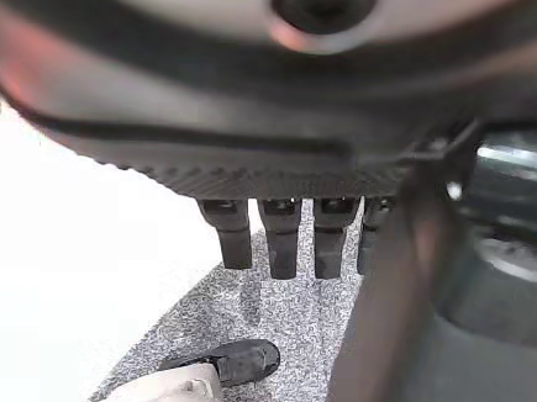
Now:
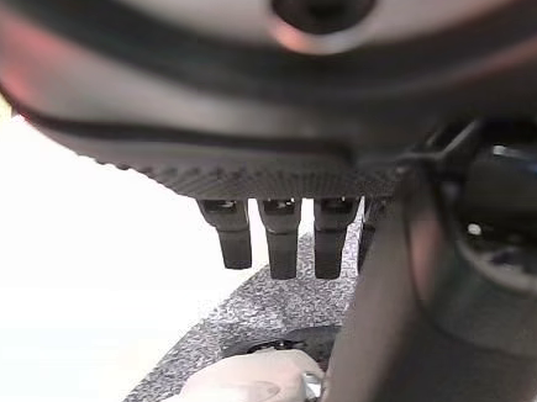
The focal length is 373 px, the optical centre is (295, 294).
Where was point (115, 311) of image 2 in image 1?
[53, 345]
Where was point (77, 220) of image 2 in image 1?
[8, 265]
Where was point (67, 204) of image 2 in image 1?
out of view
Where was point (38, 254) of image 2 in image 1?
out of view
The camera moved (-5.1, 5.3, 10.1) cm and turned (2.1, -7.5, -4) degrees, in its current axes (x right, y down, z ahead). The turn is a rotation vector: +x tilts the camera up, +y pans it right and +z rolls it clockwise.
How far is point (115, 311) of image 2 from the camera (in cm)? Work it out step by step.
In image 1: (53, 345)
Lens distortion: small
With the camera's turn undone = (53, 345) rotated by (-2.1, 7.5, 4) degrees = (113, 341)
Disparity in y = 341 - 311 = 30 px
Pixels from centre = 341 - 294 = 47 px
Depth = (focal length * move down - pixels from centre * move ahead) / disparity = (373 * 5.3 - 47 * 10.1) / 30 = (1976.9 - 474.7) / 30 = 1502.2 / 30 = 50.1 cm
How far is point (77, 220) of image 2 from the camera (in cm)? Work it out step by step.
In image 1: (8, 265)
Lens distortion: small
With the camera's turn undone = (8, 265) rotated by (-2.1, 7.5, 4) degrees = (82, 264)
Disparity in y = 264 - 220 = 44 px
Pixels from centre = 264 - 294 = -30 px
Depth = (focal length * move down - pixels from centre * move ahead) / disparity = (373 * 5.3 - (-30) * 10.1) / 44 = (1976.9 - (-303)) / 44 = 2279.9 / 44 = 51.8 cm
